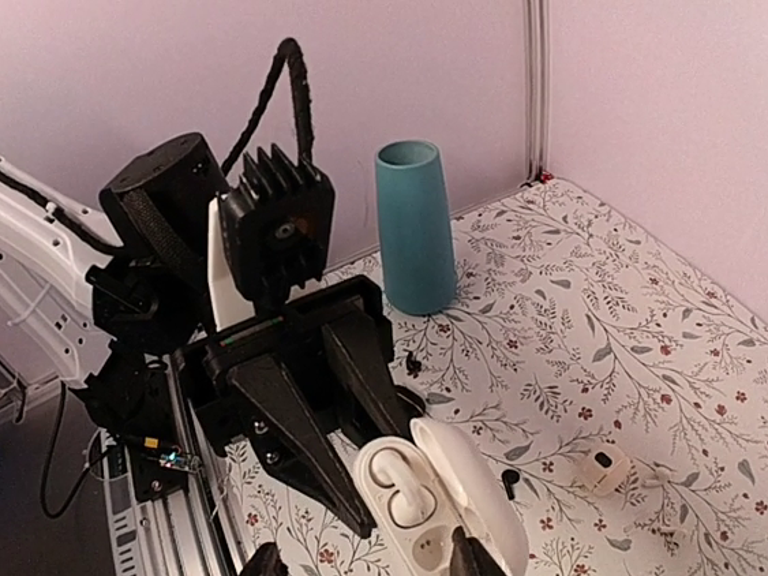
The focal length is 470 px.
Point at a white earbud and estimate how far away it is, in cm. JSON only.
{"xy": [412, 502], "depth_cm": 13.5}
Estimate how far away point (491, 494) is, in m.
0.130
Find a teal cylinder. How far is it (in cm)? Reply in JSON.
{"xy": [419, 270], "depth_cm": 55.7}
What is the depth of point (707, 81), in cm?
42.2
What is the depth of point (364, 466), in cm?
14.7
